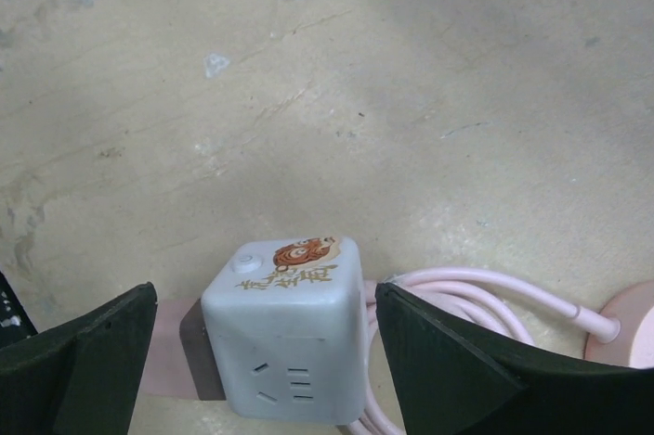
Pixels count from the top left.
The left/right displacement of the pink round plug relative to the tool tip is 18.4 centimeters right.
